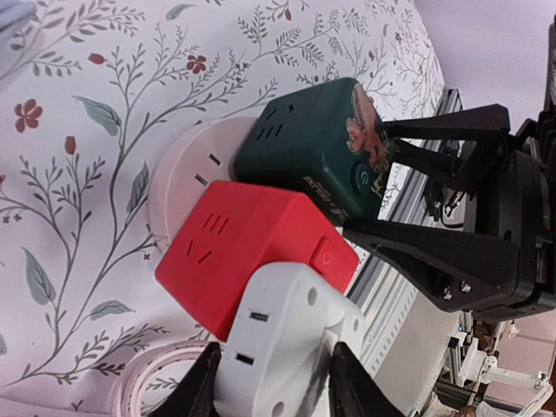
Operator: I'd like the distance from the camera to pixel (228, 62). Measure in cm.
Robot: 18.2 centimetres
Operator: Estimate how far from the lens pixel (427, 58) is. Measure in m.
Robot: 0.413 metres
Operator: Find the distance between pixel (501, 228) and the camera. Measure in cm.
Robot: 10.8 centimetres
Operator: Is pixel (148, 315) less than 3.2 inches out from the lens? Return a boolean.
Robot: false
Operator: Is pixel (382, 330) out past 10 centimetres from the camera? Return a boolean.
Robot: true
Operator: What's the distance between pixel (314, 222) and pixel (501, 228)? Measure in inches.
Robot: 3.5 inches
